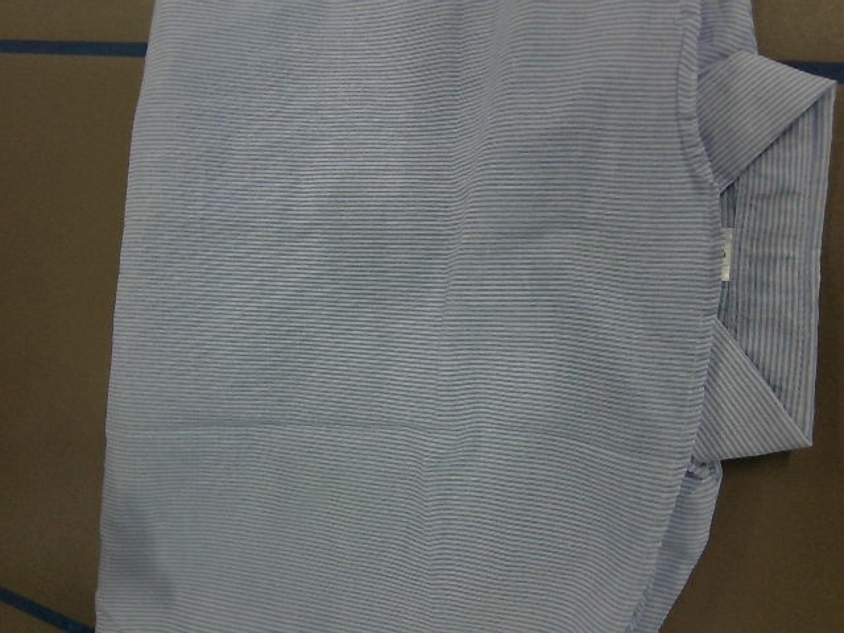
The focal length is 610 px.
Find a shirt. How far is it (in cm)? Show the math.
Pixel: (422, 330)
Edges: (115, 316), (816, 316)
Span in pixels = 816 − 115 = 701 px
Physical span ≈ 38.4 cm
Depth = focal length × physical span / span in pixels = 610 × 38.4 / 701 = 33.4 cm
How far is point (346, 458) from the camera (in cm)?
33.6
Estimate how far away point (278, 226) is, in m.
0.349
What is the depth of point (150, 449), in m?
0.362
